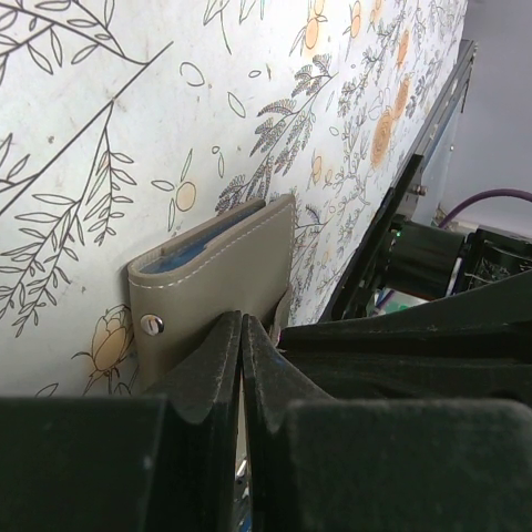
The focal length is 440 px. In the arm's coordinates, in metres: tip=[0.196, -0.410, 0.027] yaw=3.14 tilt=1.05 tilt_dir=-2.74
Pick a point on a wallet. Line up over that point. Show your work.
Wallet: pixel (226, 265)
Spot straight below the gripper: (202, 308)
Gap right in the image ≈ -0.004 m
Gap up in the image ≈ 0.024 m
Image right, in the arm's axes = (cos(yaw), sin(yaw)) = (cos(3.14), sin(3.14)) = (-1.000, 0.002)
Image up, in the arm's axes = (-sin(yaw), cos(yaw)) = (-0.002, -1.000)
Move = gap right × image right + gap up × image up = -0.004 × (-1.000, 0.002) + 0.024 × (-0.002, -1.000) = (0.004, -0.024) m
Goal = tip + move = (0.196, -0.410) + (0.004, -0.024) = (0.200, -0.434) m
Distance to move = √(0.004² + (-0.024)²) = 0.024 m
Already lined up (within 0.02 m)? 0.024 ≥ 0.02, so no
